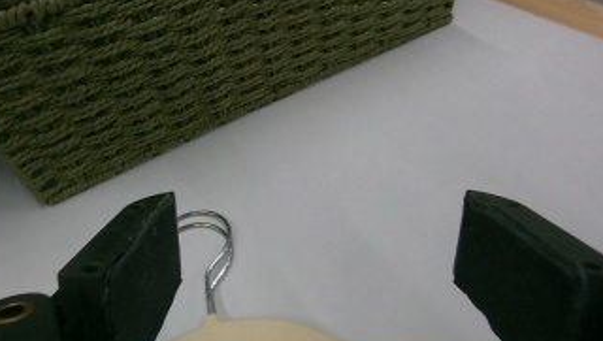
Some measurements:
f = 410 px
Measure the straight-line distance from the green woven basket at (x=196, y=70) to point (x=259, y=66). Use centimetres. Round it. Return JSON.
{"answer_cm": 5}

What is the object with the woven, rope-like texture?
A basket

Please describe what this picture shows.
Two dark gripper fingers are positioned above a pale surface, with a green woven basket behind them and a cream-coloured object with a looped metal wire partly visible at the bottom.

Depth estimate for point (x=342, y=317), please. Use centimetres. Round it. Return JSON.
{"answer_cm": 20}

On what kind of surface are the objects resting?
A plain, pale, flat surface

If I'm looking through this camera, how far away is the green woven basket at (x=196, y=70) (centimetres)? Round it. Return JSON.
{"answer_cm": 27}

